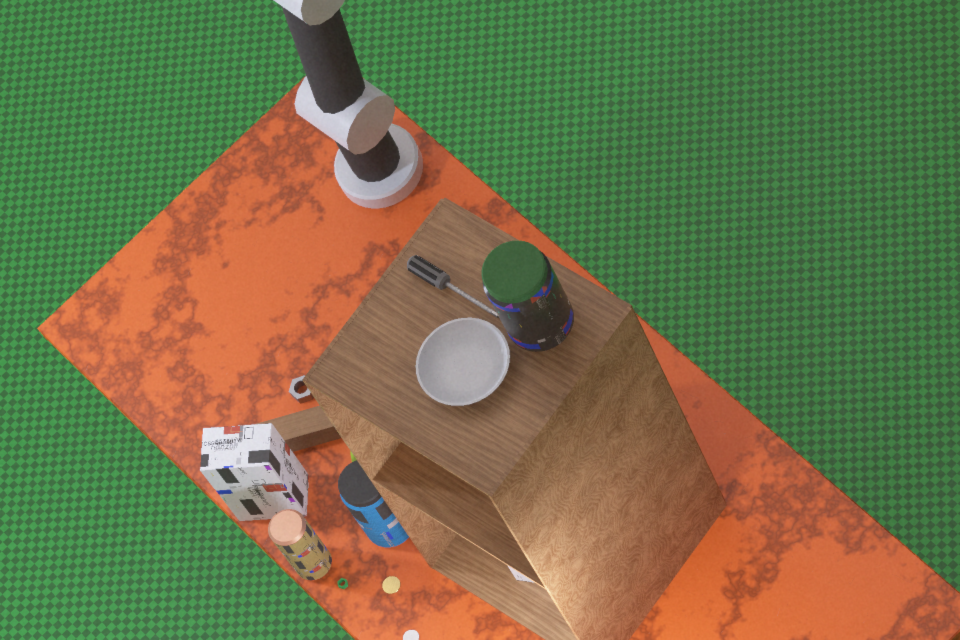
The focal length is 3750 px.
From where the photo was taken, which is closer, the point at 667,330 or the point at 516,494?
the point at 516,494

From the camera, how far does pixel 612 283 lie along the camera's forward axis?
20.034 ft

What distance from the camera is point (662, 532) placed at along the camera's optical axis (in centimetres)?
489.7

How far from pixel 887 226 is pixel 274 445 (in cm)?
138.6

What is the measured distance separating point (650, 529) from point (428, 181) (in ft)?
2.455

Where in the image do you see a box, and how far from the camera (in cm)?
(253, 471), 504.2 cm

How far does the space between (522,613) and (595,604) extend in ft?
0.709

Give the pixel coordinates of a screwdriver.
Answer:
(439,279)

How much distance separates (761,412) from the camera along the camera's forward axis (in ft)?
19.487

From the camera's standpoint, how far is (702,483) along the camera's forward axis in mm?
4926

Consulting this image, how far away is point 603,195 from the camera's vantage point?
6.182 m

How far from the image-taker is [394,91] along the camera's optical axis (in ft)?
20.900

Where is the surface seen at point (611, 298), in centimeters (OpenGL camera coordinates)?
(15.8, 2.6, -451.2)

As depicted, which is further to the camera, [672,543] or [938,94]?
[938,94]

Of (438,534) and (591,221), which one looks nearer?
(438,534)

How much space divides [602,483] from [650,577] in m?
0.306

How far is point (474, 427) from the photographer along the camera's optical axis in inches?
176.42

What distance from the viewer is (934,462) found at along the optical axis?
229.51 inches

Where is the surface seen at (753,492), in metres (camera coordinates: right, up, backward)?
(0.366, -0.231, -5.027)
